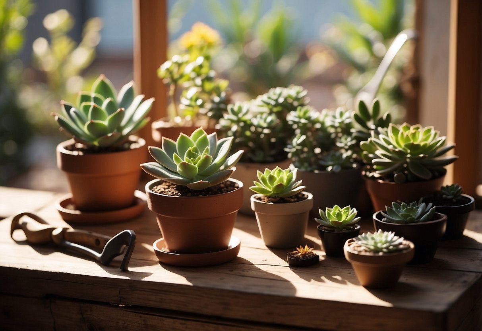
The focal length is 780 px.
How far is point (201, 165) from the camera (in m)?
0.95
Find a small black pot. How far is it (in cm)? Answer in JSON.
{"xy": [417, 235], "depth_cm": 92.8}
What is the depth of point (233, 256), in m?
0.99
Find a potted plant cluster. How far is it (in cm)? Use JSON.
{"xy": [102, 145], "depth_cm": 112.9}
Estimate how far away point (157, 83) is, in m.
1.39
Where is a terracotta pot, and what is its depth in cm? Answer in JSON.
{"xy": [196, 219], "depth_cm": 95.7}
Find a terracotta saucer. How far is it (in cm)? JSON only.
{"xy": [99, 216], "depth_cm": 114.9}
